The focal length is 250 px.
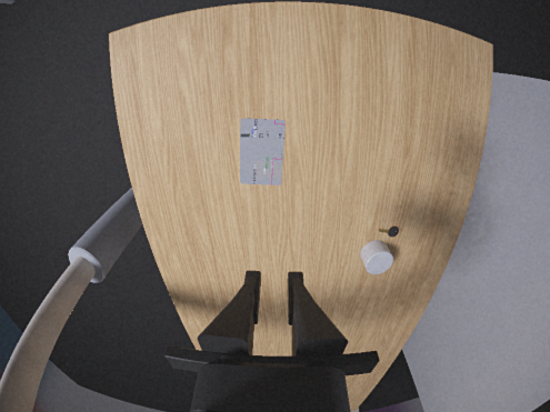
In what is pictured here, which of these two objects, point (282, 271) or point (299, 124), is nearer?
point (299, 124)

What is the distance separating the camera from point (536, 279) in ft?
1.26

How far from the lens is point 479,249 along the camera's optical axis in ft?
2.11

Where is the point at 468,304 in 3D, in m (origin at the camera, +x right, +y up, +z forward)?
(0.702, -0.359, 0.670)

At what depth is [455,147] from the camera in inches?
11.88

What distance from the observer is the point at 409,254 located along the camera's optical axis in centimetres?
39.4

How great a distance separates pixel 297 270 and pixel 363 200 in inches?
6.15

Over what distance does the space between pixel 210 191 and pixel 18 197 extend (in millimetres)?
1972

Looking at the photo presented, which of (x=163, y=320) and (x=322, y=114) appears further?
(x=163, y=320)

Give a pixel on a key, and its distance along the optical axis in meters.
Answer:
(390, 231), 0.365 meters

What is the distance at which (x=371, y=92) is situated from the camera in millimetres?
272

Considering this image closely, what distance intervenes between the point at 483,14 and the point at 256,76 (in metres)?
1.47

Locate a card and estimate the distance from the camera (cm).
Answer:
(261, 151), 30.6 cm

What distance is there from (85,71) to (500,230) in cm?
180.1

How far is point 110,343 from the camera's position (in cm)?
194.6

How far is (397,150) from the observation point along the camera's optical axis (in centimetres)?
30.7

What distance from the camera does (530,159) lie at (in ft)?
1.35

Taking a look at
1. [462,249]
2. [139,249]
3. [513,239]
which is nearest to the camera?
[513,239]

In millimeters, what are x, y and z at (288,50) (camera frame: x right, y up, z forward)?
(15, 178, 249)

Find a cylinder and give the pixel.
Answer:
[377, 257]
